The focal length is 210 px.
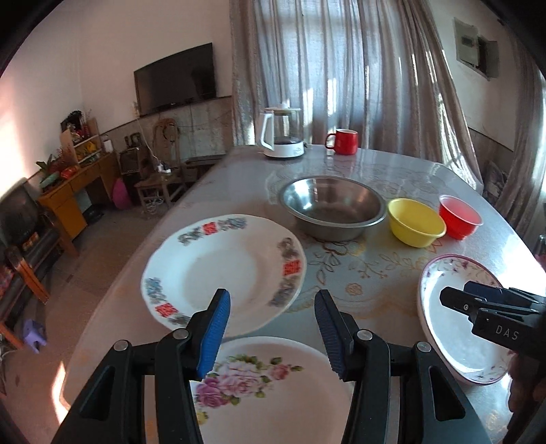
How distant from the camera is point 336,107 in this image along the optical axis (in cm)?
148.4

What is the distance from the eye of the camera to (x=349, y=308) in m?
0.222

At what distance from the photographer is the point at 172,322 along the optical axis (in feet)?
0.582

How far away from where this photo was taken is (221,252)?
11.65 inches

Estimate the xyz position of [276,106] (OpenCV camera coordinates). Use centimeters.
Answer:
(4.7, -116.0, 158.1)

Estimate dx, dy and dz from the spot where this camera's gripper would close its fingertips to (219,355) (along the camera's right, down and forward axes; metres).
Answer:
(-0.047, 0.070, 0.033)

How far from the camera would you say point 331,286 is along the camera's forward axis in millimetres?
250

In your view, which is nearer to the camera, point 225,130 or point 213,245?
point 213,245

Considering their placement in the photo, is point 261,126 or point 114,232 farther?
point 114,232

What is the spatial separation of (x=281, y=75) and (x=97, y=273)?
2.313m

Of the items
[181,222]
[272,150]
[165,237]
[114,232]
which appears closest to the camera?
[165,237]

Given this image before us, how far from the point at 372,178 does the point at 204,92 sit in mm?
1872

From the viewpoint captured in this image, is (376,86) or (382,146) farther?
(382,146)

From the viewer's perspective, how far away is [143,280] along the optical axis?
0.216m

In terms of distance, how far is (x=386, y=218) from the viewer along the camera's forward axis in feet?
1.186

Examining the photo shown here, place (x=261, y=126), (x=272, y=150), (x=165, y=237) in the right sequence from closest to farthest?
(x=165, y=237) < (x=261, y=126) < (x=272, y=150)

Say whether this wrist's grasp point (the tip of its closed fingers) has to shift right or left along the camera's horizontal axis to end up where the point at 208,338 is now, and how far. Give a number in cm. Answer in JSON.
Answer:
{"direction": "left", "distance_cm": 2.5}

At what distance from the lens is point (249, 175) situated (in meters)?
0.542

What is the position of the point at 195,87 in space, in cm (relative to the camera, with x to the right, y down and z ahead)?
(-73.8, -146.3, 154.8)

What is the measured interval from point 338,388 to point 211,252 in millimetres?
238

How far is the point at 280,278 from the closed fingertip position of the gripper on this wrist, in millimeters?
104

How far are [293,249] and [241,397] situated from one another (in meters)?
0.176

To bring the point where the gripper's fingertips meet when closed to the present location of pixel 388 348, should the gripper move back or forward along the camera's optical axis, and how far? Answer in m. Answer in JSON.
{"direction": "back", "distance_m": 0.068}

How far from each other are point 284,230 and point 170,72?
2257mm

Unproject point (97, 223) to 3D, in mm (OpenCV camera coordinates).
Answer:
(-2169, -189, 1945)

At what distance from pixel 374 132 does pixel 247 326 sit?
1.946 metres

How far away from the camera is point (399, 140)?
1418 millimetres
